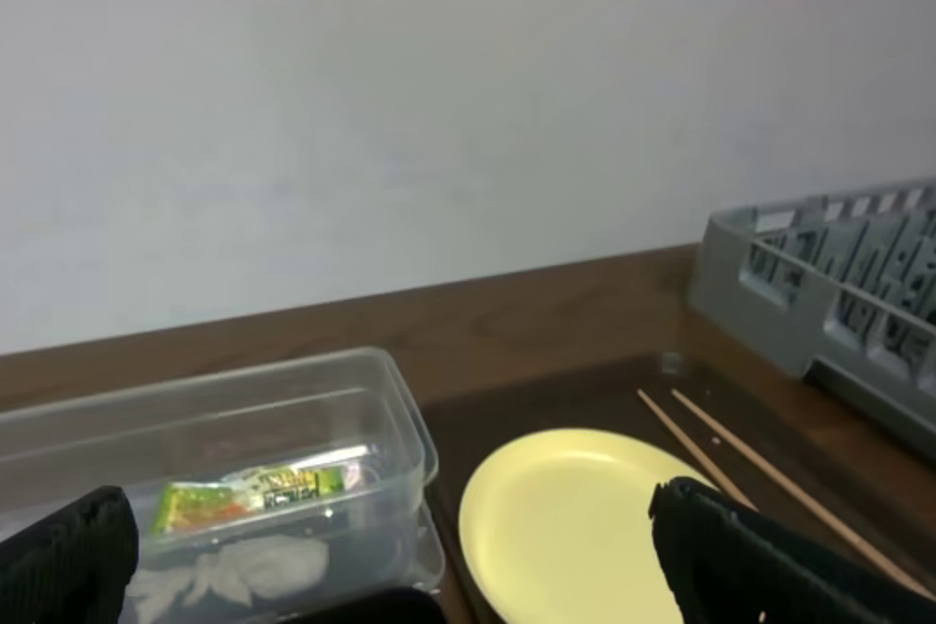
<question>Lateral offset direction of the plate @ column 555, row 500 relative to the TCP: left or right?</question>
<answer>Right, I think.</answer>
<question>If we only count the gripper's forward direction, how far is the plate from the fingertips? In cm, please.</question>
<answer>Looks like 23.3 centimetres.</answer>
